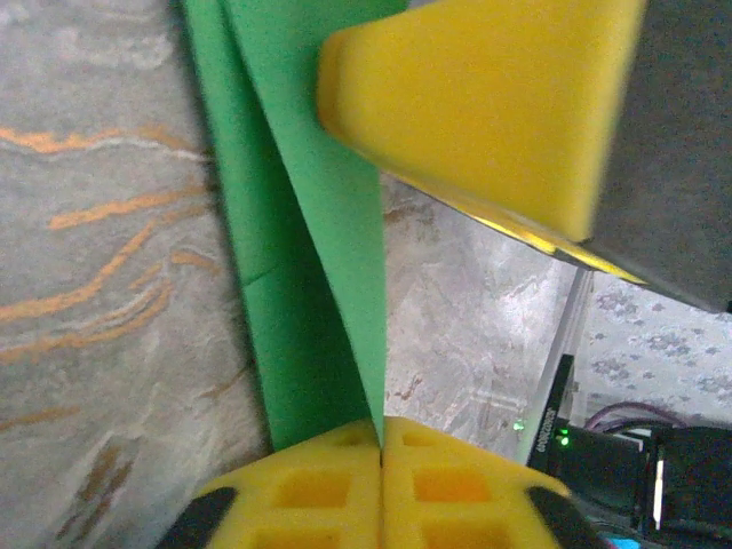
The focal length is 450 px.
Question: Up or down, in the image from the gripper's camera, to point the fingers at the green sheet near column 303, row 240?
Answer: up

Question: Checking alignment with the green sheet near column 303, row 240: does the arm go left or right?
Answer: left

